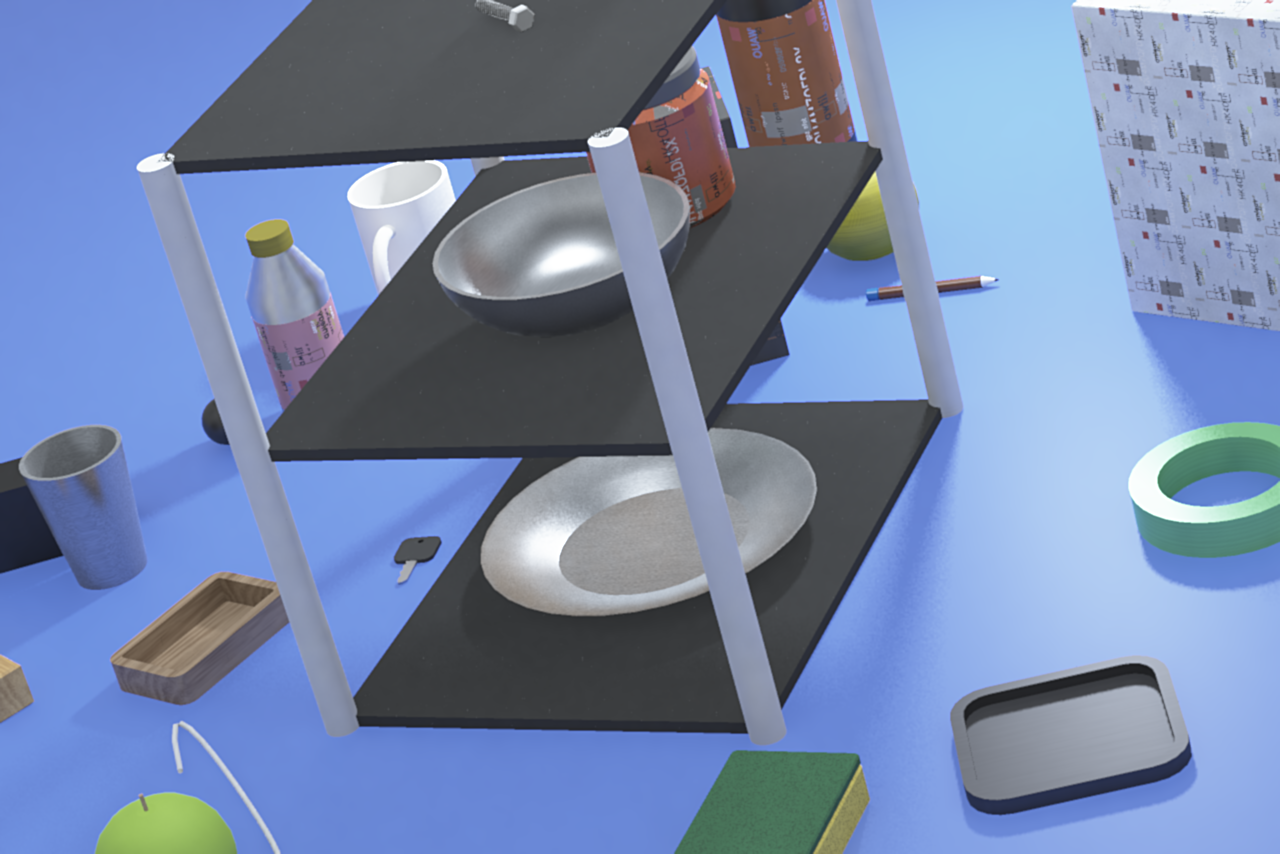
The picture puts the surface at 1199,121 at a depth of 227 cm.
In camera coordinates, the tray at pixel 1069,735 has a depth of 199 cm.
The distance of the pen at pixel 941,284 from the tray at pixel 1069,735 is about 54 cm.
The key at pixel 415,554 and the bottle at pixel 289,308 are 23 cm apart.
